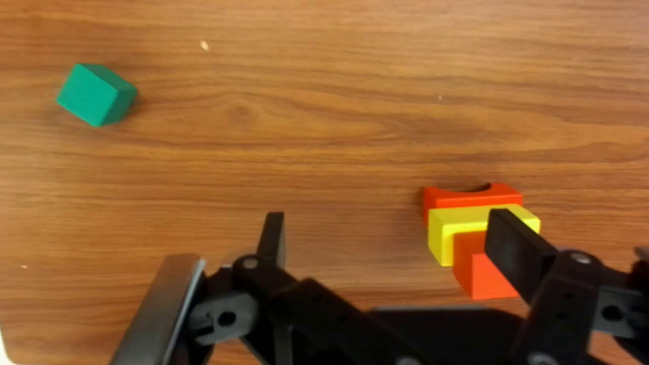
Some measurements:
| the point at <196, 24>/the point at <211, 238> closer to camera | The point at <196, 24>. |
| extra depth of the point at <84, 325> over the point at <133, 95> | 0.06 m. |
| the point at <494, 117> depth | 0.27 m. |
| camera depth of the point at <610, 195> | 0.29 m. |
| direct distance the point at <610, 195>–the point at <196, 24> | 0.33 m. |
